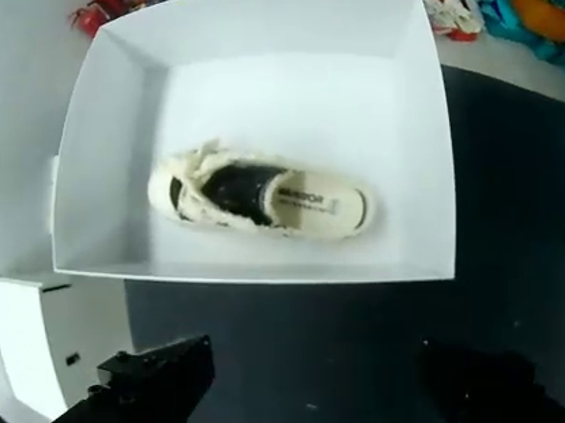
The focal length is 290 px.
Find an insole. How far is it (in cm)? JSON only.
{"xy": [313, 203], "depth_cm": 31.4}
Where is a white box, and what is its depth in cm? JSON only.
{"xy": [316, 74], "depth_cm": 33.8}
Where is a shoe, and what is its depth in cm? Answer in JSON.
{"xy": [214, 185], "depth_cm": 27.9}
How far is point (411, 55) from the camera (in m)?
0.26
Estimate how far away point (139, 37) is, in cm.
24.9
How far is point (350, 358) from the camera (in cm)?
34.8
